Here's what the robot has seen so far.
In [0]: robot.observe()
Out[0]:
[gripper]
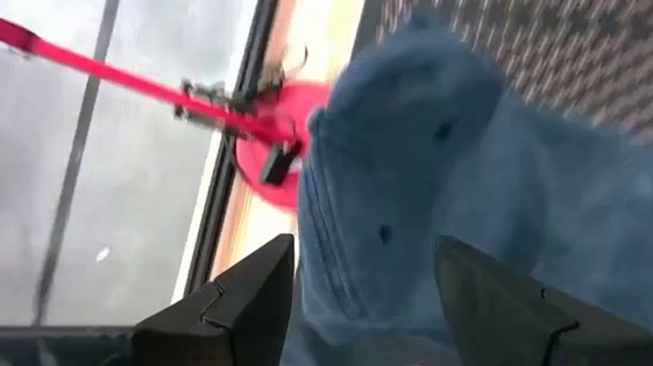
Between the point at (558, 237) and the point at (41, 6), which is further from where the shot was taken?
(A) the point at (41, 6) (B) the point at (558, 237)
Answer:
(A)
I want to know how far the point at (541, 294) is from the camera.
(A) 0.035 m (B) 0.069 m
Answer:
(B)
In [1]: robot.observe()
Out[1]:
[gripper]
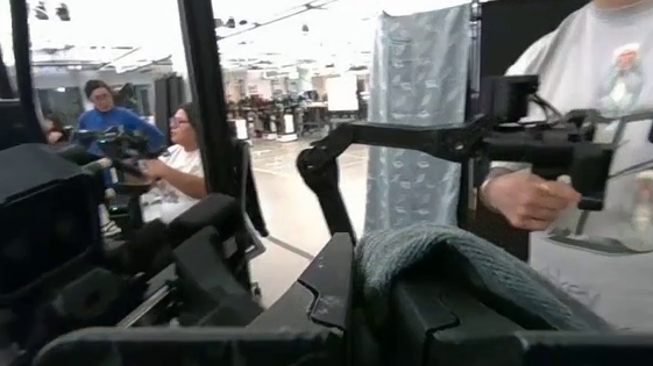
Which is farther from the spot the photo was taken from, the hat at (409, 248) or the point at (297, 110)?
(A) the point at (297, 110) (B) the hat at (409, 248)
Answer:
(A)
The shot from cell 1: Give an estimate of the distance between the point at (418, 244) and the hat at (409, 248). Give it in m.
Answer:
0.002 m
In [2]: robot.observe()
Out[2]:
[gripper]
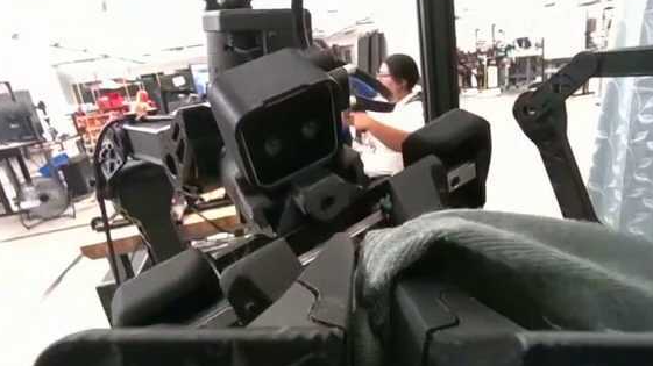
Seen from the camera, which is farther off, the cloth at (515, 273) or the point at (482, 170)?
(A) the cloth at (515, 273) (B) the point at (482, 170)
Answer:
(B)
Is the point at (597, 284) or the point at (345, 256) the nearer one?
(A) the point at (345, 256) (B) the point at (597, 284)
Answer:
(B)
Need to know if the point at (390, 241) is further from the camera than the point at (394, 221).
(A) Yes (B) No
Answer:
(B)
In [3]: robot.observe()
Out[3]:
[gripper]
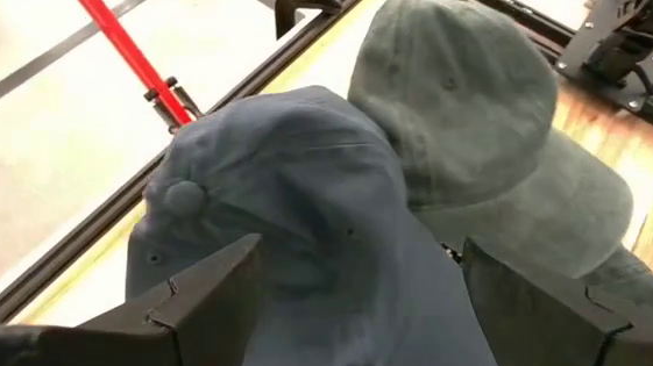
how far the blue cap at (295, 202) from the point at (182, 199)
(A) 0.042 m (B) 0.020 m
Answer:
(A)
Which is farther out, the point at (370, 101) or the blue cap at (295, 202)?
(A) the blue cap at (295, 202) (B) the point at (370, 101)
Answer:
(B)
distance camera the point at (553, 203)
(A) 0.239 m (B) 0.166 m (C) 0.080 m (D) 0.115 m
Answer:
(A)
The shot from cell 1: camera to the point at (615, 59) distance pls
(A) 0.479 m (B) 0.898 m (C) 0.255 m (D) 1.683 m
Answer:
(A)
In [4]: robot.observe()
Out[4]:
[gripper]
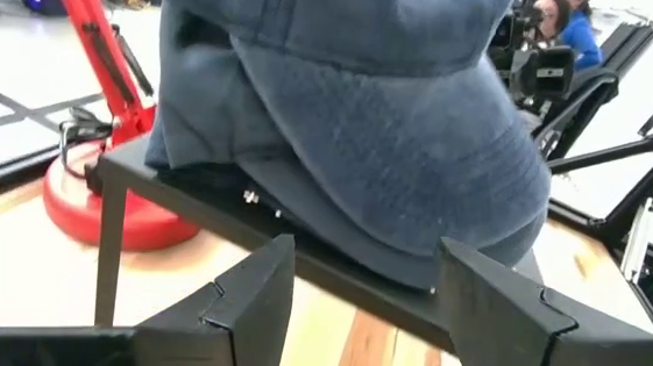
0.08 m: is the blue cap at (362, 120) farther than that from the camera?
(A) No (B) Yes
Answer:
(B)
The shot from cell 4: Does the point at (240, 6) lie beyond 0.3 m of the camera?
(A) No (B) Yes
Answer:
(A)
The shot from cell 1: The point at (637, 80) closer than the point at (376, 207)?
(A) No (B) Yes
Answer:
(B)
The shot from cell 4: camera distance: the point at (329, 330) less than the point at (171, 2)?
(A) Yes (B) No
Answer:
(B)
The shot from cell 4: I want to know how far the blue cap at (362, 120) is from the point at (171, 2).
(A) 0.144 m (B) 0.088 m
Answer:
(B)
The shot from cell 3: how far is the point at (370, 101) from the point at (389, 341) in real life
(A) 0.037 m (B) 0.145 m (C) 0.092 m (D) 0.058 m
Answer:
(B)
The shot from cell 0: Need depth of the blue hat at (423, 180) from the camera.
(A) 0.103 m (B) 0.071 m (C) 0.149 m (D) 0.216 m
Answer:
(D)
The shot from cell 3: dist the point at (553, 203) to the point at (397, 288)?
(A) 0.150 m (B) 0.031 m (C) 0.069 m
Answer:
(A)
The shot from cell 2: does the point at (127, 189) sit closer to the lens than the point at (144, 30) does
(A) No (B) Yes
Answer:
(B)
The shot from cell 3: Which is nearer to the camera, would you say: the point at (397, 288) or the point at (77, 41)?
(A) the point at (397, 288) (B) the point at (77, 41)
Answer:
(A)
